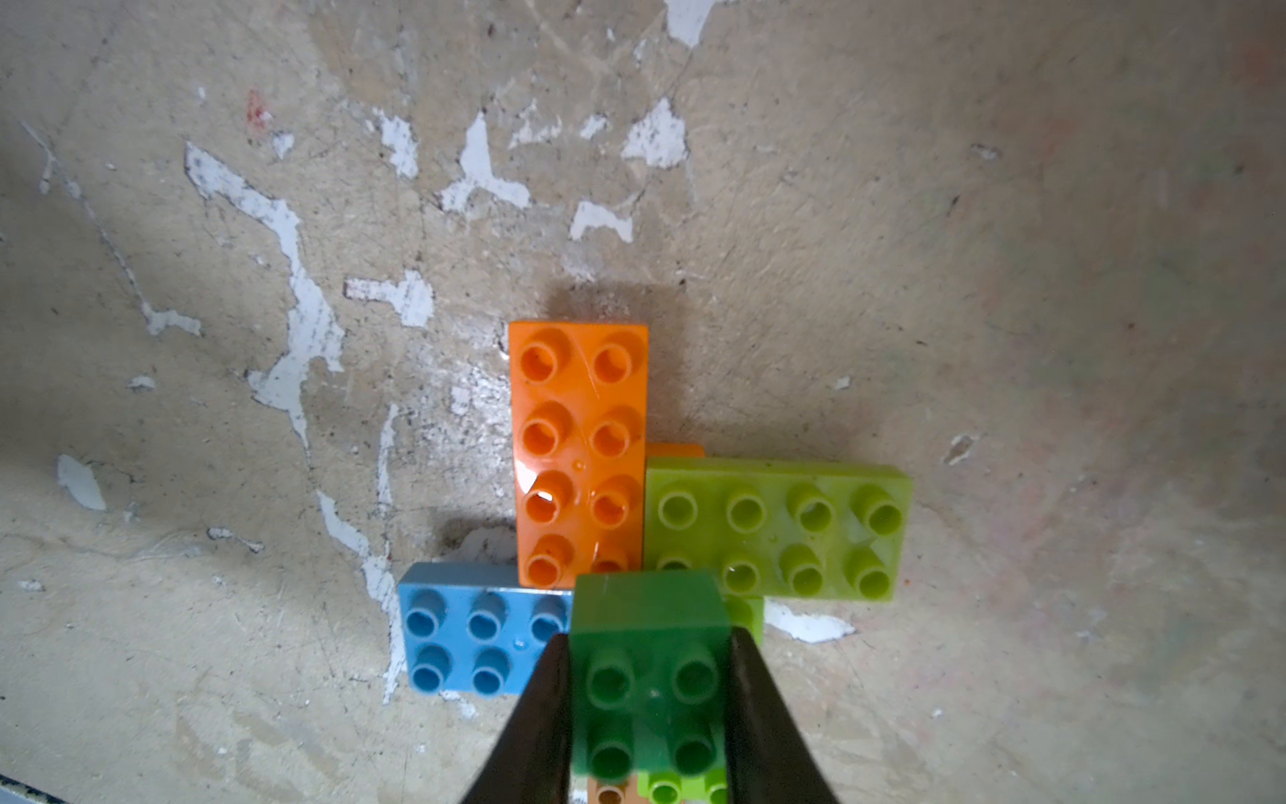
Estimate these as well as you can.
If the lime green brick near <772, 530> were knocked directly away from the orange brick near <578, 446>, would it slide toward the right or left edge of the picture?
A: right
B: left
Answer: A: right
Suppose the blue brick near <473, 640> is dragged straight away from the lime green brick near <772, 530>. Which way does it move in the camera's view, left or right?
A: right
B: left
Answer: B: left
